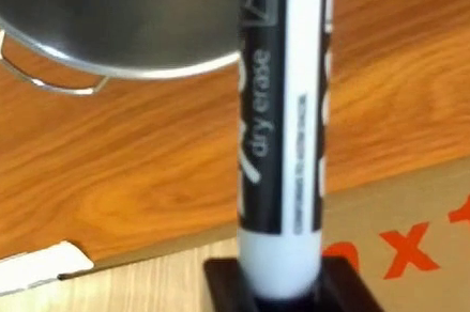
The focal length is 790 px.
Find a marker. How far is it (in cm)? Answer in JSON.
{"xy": [291, 245], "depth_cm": 15.7}
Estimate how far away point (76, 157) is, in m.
0.346
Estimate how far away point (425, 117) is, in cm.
30.6
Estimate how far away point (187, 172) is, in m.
0.347
